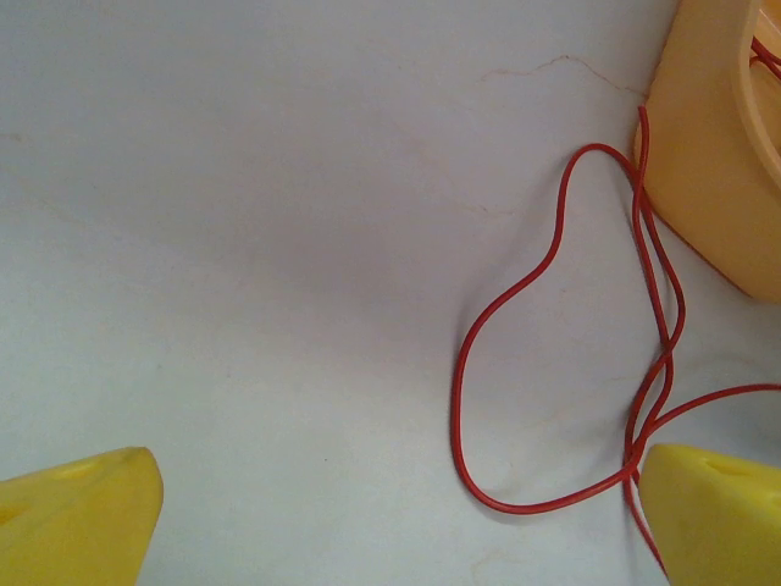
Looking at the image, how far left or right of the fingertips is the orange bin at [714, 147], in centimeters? About 13.6 centimeters right.
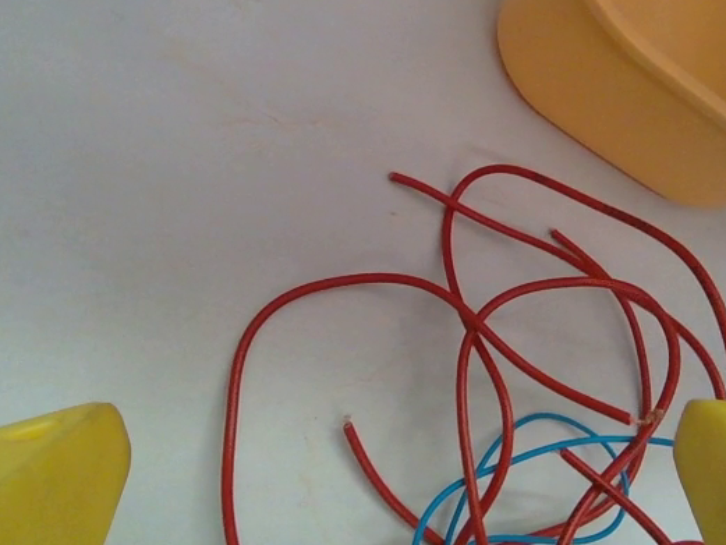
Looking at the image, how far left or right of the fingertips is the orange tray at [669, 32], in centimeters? About 13.9 centimeters right.
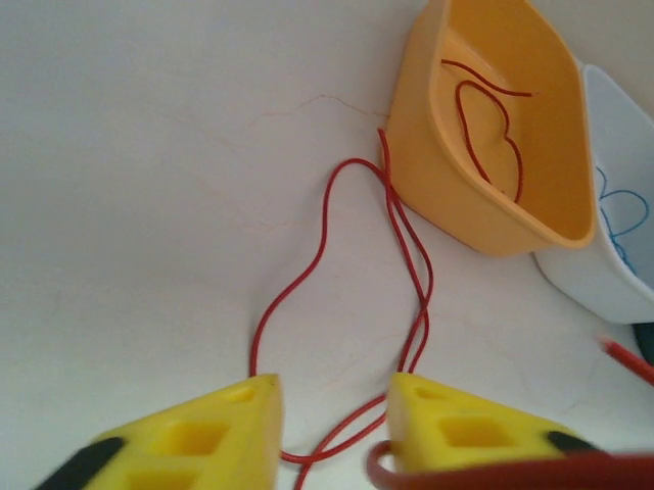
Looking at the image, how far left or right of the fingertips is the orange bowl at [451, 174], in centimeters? About 6.8 centimeters right.
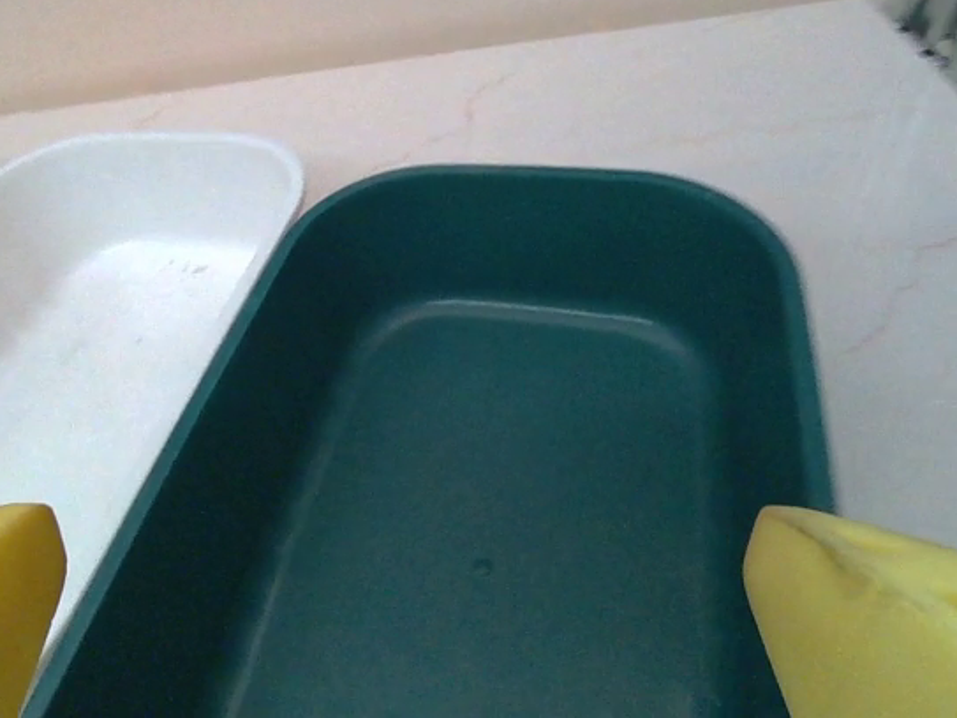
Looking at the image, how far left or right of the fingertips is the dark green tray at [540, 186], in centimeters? About 4.9 centimeters right.
